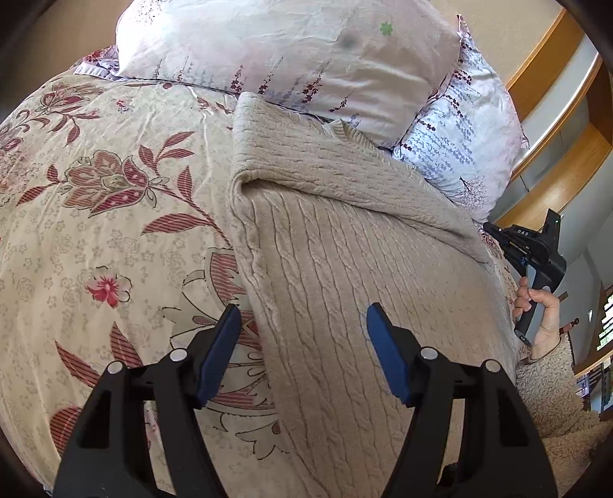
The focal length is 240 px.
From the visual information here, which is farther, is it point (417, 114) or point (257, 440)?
point (417, 114)

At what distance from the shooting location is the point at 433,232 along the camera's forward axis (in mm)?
286

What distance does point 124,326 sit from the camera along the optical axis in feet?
0.285

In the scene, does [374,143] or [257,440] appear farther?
[374,143]

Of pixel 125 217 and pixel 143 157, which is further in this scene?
pixel 143 157

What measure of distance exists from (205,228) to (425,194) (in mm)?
341

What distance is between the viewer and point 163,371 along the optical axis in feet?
0.203

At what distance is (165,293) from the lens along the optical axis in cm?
10.9

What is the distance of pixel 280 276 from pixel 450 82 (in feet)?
1.666

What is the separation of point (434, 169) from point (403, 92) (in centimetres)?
17.2

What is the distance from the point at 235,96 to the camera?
0.853 feet

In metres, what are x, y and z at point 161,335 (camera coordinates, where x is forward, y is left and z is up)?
(0.096, 0.072, -0.042)

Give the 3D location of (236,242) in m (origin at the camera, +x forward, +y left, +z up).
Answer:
(0.141, 0.042, 0.005)

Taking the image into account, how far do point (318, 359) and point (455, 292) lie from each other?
211 mm

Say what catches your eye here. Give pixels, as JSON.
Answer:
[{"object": "floral bedspread", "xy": [95, 230]}, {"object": "beige cable-knit sweater", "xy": [345, 245]}]

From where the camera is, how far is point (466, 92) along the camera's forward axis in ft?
1.049

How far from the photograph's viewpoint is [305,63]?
0.231 meters

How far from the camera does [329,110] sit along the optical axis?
312 mm
